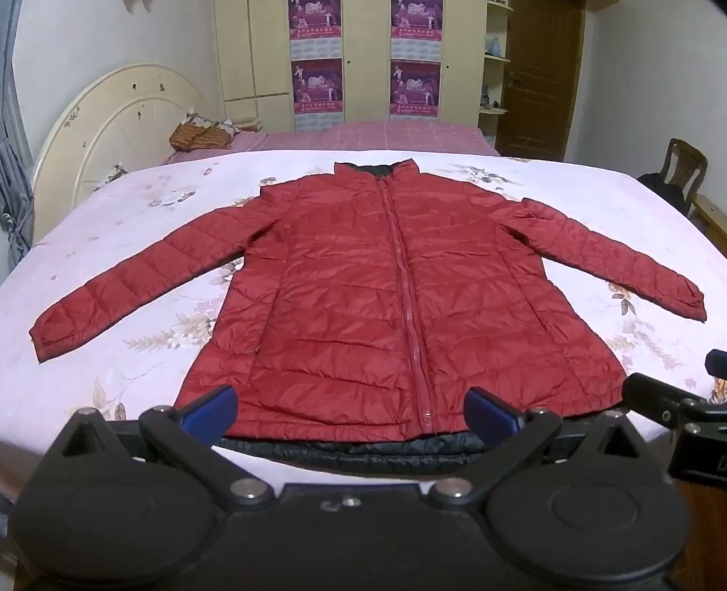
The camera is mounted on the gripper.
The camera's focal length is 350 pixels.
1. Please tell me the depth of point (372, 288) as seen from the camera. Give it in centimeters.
~40.4 cm
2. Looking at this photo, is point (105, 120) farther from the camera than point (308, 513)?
yes
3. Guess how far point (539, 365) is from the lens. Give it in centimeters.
~32.2 cm
